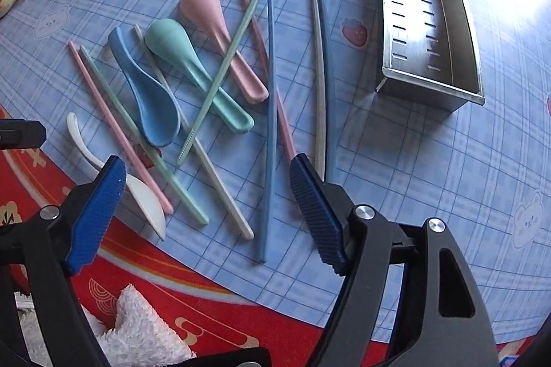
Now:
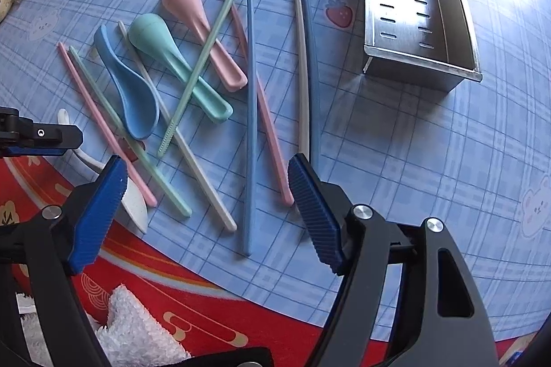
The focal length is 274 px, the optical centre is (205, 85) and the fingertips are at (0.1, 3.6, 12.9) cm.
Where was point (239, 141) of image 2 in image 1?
[258, 152]
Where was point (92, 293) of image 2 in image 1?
[100, 299]
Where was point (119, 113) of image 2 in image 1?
[134, 118]
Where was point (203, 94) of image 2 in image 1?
[224, 105]
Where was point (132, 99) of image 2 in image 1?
[149, 105]
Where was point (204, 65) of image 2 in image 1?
[224, 75]
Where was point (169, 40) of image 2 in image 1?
[189, 48]
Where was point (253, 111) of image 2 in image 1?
[273, 123]
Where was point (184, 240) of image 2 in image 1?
[200, 247]
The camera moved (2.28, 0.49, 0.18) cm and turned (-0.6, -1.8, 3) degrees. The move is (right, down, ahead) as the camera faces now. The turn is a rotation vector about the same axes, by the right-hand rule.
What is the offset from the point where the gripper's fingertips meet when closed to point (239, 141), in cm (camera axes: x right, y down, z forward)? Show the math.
Same point in image 1: (258, 152)
Lens distortion: small
Without the rotation = (258, 152) rotated by (0.6, 1.8, -3) degrees = (270, 146)
Parallax in x = 270 - 239 = 31 px
Pixels from centre = 270 - 205 = 65 px
Depth = (focal length · move right - pixels from centre · move ahead) / parallax = (274 · 2.28 - 65 · 0.18) / 31 = (624.72 - 11.7) / 31 = 613.02 / 31 = 19.8 cm
Right of the camera = (x - centre x) · depth / focal length = (239 - 205) · 19.8 / 274 = 2.5 cm
Down from the camera = (y - centre y) · depth / focal length = (141 - 85) · 19.8 / 274 = 4.0 cm
From the fingertips = (right, down, depth) - fingertips = (2.5, 4.0, 19.8) - (0.1, 3.6, 12.9) = (2.4, 0.4, 6.9) cm
Would closing now pinch that exact spot? no
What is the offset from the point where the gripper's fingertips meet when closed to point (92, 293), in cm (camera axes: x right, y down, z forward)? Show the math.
Same point in image 1: (100, 299)
Lens distortion: too large to triangulate
Depth by eye ≈ 17.0 cm
Right of the camera ≈ -9.8 cm
Down from the camera ≈ 17.9 cm
From the fingertips = (right, down, depth) - fingertips = (-9.8, 17.9, 17.0) - (0.1, 3.6, 12.9) = (-9.9, 14.3, 4.1) cm
Would closing now pinch that exact spot? no
